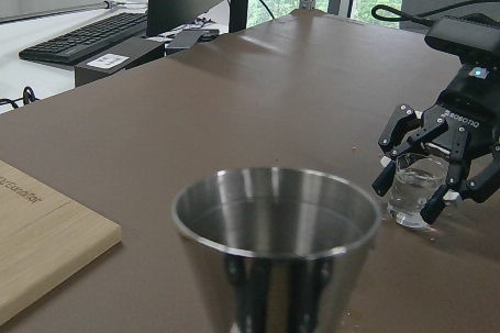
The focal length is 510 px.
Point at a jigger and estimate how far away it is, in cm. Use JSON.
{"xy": [278, 237], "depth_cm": 21.9}
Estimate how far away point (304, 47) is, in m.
1.074
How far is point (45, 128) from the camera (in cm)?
65.3
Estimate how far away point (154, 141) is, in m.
0.642
